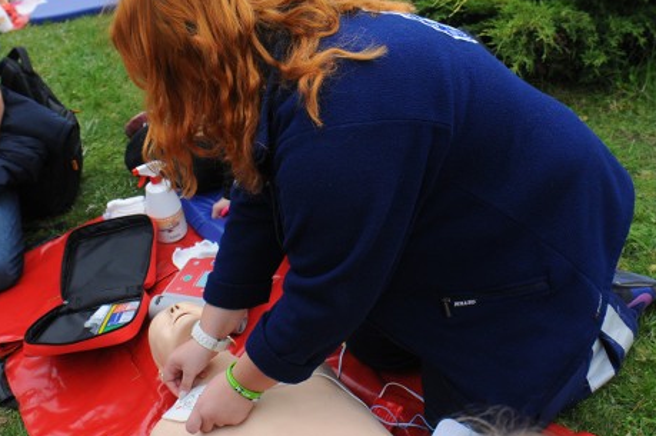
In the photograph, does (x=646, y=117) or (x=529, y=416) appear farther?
(x=646, y=117)

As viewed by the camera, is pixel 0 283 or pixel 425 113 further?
pixel 0 283

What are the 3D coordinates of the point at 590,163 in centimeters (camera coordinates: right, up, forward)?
(57, 12, 127)

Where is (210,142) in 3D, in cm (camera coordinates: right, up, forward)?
(-23, 15, 119)

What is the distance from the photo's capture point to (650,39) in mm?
3160

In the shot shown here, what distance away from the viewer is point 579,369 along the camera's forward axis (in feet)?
4.93

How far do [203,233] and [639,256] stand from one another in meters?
1.79

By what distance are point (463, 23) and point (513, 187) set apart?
7.89 ft

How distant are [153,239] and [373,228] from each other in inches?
63.6

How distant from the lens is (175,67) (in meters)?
1.09

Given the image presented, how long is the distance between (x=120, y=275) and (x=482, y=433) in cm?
152

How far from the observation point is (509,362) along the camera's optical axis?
142cm

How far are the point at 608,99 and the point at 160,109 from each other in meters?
2.76

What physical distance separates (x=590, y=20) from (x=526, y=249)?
2.23m

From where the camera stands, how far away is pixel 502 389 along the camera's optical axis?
146 centimetres

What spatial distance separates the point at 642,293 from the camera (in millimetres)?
1970

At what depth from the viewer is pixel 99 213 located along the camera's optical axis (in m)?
2.90

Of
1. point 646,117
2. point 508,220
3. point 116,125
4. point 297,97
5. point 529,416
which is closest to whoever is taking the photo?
point 297,97

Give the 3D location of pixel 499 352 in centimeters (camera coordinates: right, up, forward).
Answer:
(41, -32, 142)

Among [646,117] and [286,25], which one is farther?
[646,117]

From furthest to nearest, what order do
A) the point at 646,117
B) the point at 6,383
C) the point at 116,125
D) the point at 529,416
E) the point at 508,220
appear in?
1. the point at 116,125
2. the point at 646,117
3. the point at 6,383
4. the point at 529,416
5. the point at 508,220

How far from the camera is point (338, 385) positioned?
5.43 feet

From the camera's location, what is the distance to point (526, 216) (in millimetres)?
1238
